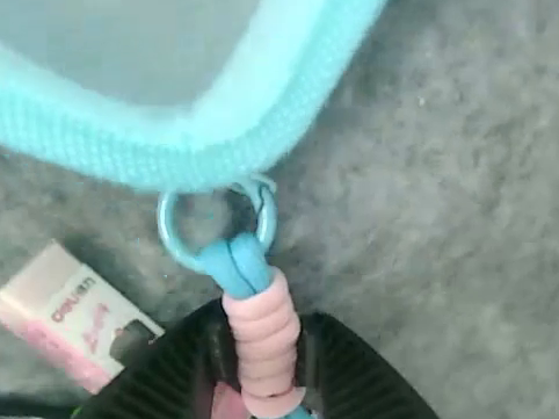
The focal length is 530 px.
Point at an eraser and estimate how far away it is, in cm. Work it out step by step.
Pixel: (73, 315)
Opposite edges: (44, 356), (105, 281)
Size in the image = √((105 − 44)² + (356 − 281)²) = 97 px
Physical size ≈ 2.2 cm
Distance from the camera = focal length × physical size / size in the image = 530 × 2.2 / 97 = 12.0 cm
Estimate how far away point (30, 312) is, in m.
0.119
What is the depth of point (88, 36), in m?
0.114
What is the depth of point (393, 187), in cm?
12.4
